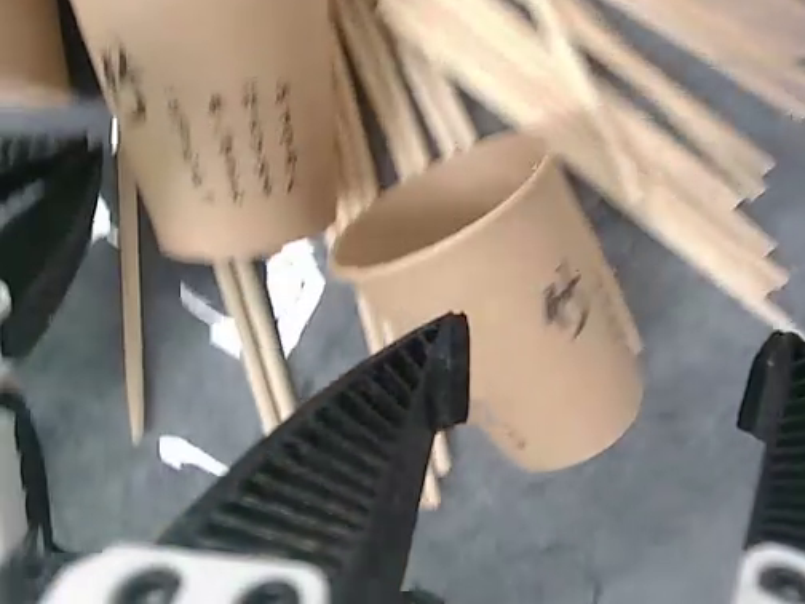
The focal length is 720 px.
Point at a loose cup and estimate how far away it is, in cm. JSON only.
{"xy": [494, 301], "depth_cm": 18.3}
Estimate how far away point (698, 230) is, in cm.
25.9
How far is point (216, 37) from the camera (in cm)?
19.2
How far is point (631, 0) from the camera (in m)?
0.25
